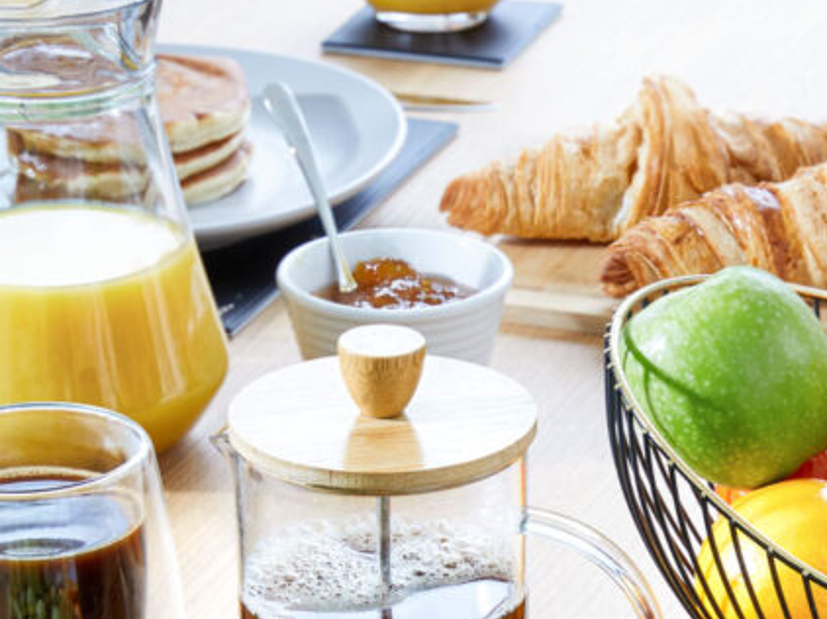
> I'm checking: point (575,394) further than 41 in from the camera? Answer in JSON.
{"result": true}
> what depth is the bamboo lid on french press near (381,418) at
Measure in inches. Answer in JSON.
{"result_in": 39.8}
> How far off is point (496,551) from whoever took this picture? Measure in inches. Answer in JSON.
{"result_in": 41.2}
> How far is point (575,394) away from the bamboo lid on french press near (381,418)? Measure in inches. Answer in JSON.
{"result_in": 16.1}
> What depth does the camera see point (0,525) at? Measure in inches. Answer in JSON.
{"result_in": 43.8}
